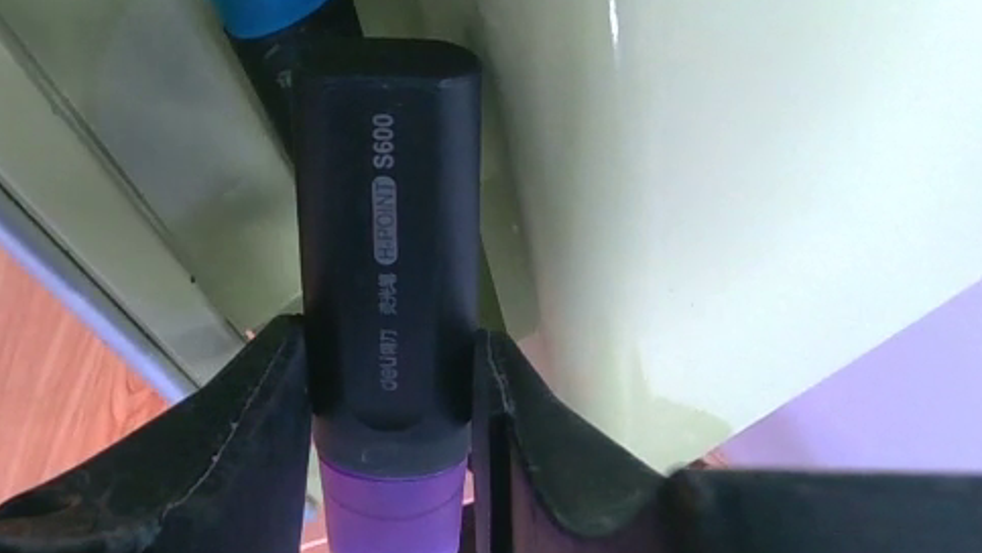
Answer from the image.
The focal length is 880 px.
[request] How far away is the purple cap from the hand's fingertips? Round it.
[reply] 3 cm.
